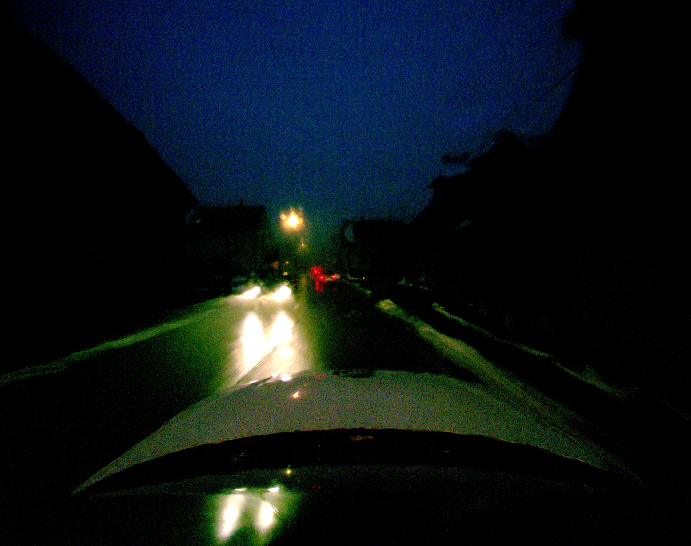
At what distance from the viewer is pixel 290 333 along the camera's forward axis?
6543 millimetres

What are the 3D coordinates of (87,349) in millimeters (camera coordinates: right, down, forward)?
(-5135, 1510, 5041)

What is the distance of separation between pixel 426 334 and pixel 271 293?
7985 millimetres

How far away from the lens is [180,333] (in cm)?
667

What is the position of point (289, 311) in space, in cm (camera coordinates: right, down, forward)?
(-243, 155, 1024)

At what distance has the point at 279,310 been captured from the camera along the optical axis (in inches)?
402

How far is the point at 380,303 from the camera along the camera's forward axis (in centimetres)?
1117

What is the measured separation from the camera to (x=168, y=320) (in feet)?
25.7

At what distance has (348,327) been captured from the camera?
7.22 meters

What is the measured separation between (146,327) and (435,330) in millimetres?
7568

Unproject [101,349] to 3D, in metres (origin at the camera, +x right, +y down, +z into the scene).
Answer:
(-5.01, 1.55, 5.21)

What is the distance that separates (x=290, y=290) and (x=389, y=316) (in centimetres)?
552

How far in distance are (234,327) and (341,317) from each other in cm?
338

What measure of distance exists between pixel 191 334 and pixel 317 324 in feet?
10.5

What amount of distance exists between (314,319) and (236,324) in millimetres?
2343

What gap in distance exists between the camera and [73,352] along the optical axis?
189 inches

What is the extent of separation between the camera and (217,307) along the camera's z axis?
10.9m

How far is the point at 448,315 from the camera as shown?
9.10 metres
